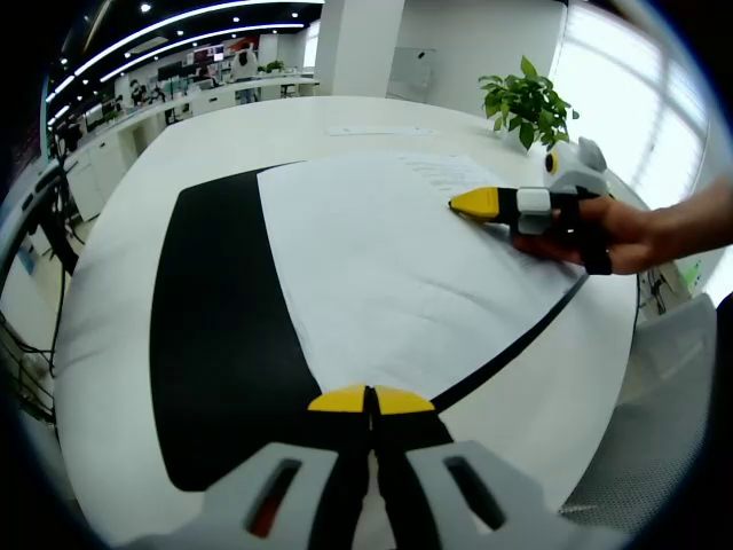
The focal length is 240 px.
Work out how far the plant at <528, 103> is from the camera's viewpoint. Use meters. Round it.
It's roughly 0.53 meters from the lens.
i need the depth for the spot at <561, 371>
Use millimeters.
140 millimeters or so.
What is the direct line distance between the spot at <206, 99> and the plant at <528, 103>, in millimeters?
Somewhere around 2224 millimeters.
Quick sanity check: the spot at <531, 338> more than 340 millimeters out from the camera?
No.
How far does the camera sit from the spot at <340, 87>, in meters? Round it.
2.10 meters from the camera.
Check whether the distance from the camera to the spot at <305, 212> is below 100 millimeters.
No.
